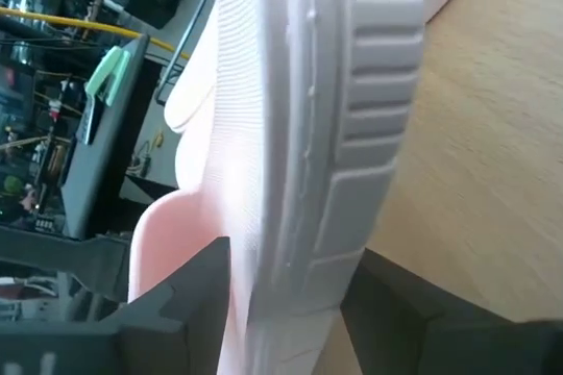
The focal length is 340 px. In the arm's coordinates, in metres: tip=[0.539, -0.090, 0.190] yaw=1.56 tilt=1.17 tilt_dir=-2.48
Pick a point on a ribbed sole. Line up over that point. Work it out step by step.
Ribbed sole: pixel (287, 156)
Going straight down, the gripper lands at: (530, 295)
Gap right in the image ≈ 0.037 m (as if seen from straight overhead; perspective puts the point's pixel left of the landing spot)
Gap up in the image ≈ 0.005 m
Image right, in the arm's axes = (cos(yaw), sin(yaw)) = (cos(1.56), sin(1.56)) = (0.011, 1.000)
Image up, in the arm's axes = (-sin(yaw), cos(yaw)) = (-1.000, 0.011)
Move = gap right × image right + gap up × image up = 0.037 × (0.011, 1.000) + 0.005 × (-1.000, 0.011) = (-0.005, 0.037) m
Goal = tip + move = (0.539, -0.090) + (-0.005, 0.037) = (0.534, -0.053) m
Distance to move = √((-0.005)² + 0.037²) = 0.037 m
Already lined up (within 0.02 m)? 0.037 ≥ 0.02, so no
